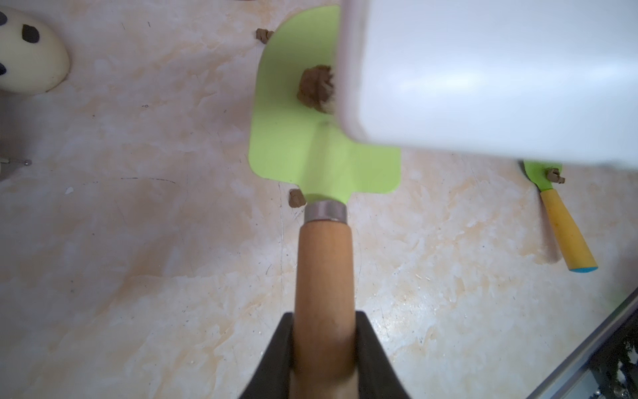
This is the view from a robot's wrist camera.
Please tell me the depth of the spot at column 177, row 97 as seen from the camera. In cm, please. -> Depth: 24.2 cm.
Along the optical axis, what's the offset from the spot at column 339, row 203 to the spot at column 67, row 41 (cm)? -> Approximately 13.6 cm.
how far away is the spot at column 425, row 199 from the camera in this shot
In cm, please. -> 28.2 cm from the camera.
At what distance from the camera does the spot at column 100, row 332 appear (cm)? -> Its depth is about 19.1 cm.
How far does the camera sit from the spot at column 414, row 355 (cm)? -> Looks like 24.2 cm.
